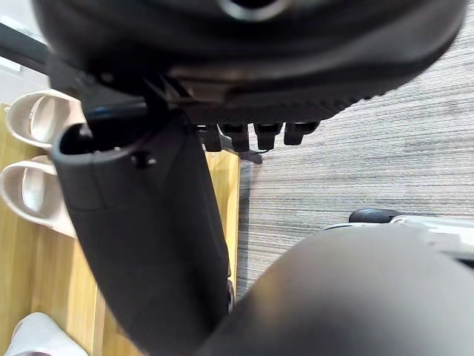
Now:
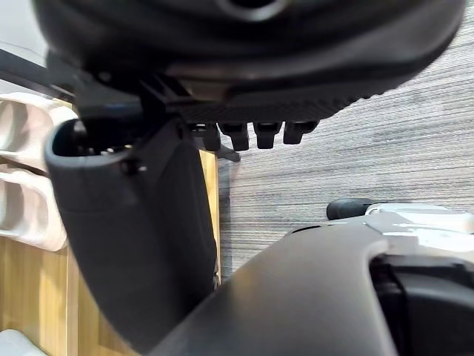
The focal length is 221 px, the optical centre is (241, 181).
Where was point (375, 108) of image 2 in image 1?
[408, 117]
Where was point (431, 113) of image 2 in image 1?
[468, 126]
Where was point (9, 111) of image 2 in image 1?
[51, 106]
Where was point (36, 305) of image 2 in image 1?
[66, 291]
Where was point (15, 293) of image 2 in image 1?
[46, 277]
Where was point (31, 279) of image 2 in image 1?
[62, 266]
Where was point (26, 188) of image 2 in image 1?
hidden
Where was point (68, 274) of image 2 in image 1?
hidden
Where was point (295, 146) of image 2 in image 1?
[320, 151]
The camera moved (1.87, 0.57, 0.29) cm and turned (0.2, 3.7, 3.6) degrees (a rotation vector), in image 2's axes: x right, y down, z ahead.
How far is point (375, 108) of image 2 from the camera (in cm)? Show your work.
Match in image 1: (408, 117)
Lens distortion: small
Corrected for the turn = (408, 117) rotated by (-0.2, -3.7, -3.6) degrees = (382, 111)
Parallax in x = 382 − 375 = 7 px, too small to triangulate
Estimated depth ≈ 50.4 cm
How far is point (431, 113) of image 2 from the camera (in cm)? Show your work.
Match in image 1: (468, 126)
Lens distortion: small
Corrected for the turn = (468, 126) rotated by (-0.2, -3.7, -3.6) degrees = (437, 117)
Parallax in x = 437 − 431 = 6 px, too small to triangulate
Estimated depth ≈ 45.7 cm
